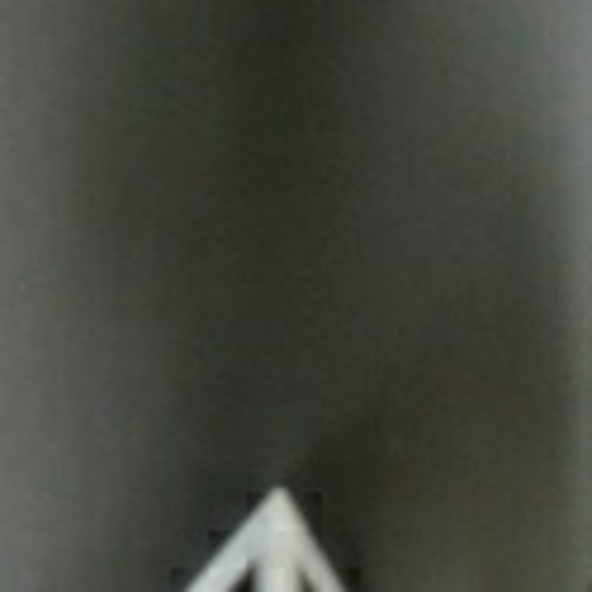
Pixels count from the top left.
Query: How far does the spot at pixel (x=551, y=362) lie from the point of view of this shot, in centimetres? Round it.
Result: 11 centimetres
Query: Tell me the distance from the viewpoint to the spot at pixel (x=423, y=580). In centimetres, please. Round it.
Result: 12 centimetres
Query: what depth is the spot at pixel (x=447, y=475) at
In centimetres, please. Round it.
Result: 11 centimetres
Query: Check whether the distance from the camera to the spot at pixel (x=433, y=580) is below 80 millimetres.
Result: no
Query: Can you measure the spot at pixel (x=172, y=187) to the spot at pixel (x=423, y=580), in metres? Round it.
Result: 0.05 metres
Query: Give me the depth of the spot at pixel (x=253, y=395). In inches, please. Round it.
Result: 4 inches
